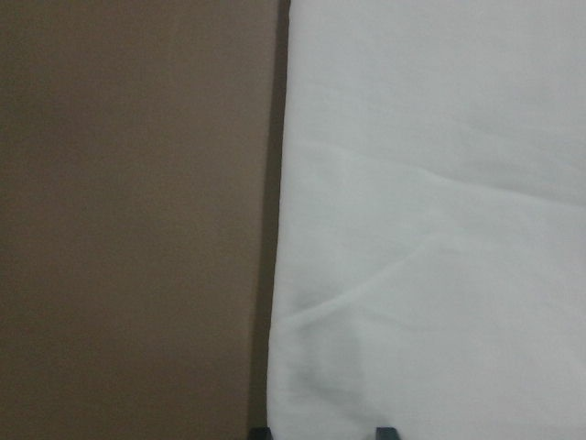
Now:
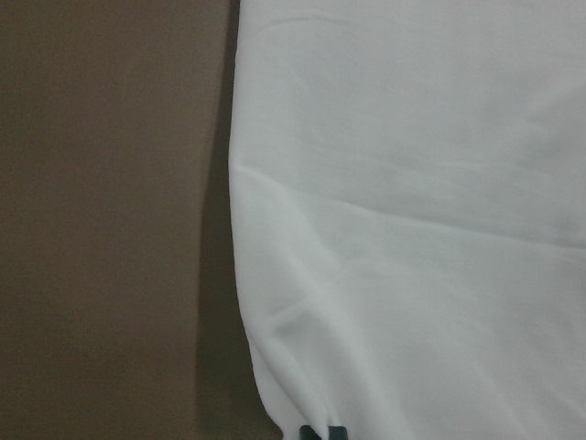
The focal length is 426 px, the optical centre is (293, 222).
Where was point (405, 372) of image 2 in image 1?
[492, 360]
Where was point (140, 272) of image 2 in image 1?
[198, 252]
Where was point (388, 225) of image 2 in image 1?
[467, 195]
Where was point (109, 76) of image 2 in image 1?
[154, 36]
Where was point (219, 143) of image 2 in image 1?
[277, 107]
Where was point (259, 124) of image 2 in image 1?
[320, 85]
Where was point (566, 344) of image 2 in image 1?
out of view
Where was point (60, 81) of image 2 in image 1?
[102, 42]
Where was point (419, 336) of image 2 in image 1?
[507, 320]
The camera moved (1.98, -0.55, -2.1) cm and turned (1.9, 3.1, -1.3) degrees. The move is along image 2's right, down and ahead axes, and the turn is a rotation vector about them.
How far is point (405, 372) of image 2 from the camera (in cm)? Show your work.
Match in image 1: (492, 360)
Lens distortion: small
Without the rotation = (492, 360) rotated by (-1.9, -3.1, 1.3) degrees = (463, 377)
Parallax in x = 463 - 405 = 58 px
Pixels from centre = 463 - 293 = 170 px
Depth = (focal length * move right - pixels from centre * move ahead) / parallax = (426 * 1.98 - 170 * (-2.1)) / 58 = (843.48 - (-357)) / 58 = 1200.48 / 58 = 20.7 cm
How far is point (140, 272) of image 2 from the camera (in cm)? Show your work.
Match in image 1: (198, 252)
Lens distortion: small
Without the rotation = (198, 252) rotated by (-1.9, -3.1, 1.3) degrees = (172, 264)
Parallax in x = 172 - 140 = 32 px
Pixels from centre = 172 - 293 = -121 px
Depth = (focal length * move right - pixels from centre * move ahead) / parallax = (426 * 1.98 - (-121) * (-2.1)) / 32 = (843.48 - 254.1) / 32 = 589.38 / 32 = 18.4 cm
